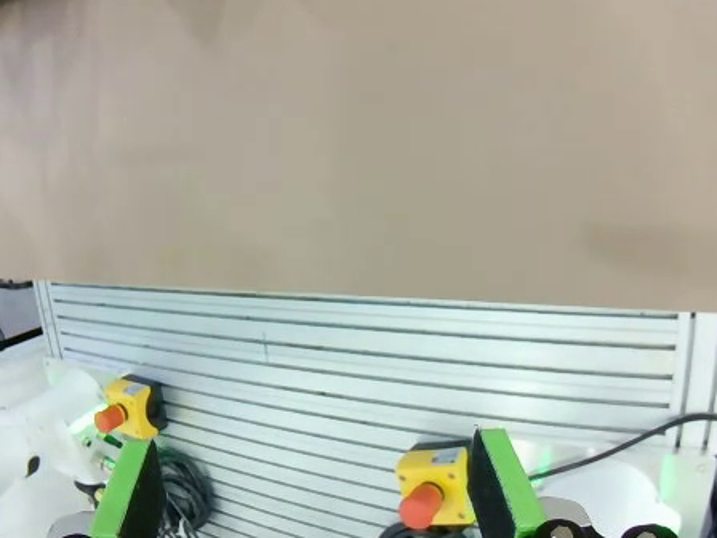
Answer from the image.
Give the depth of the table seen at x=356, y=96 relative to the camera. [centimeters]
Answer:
43.3
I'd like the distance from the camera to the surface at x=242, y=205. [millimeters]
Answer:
508
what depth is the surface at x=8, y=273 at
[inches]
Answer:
28.9
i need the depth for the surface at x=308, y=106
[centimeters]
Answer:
45.3
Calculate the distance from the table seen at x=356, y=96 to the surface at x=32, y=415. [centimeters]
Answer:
72.0
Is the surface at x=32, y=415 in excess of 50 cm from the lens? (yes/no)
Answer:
Yes.
